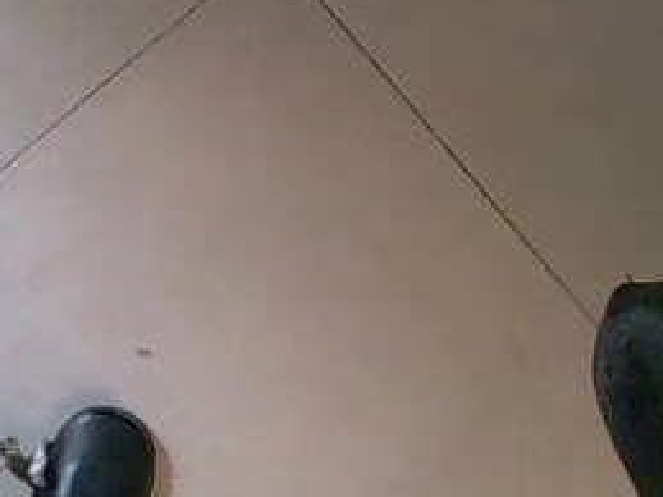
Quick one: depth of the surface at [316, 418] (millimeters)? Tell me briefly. 657 millimetres.
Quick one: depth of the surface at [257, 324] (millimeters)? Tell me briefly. 652 millimetres.
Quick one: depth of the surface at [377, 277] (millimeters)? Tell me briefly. 662 millimetres.
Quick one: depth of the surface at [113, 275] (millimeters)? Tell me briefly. 641 millimetres.
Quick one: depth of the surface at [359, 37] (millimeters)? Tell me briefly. 661 millimetres.
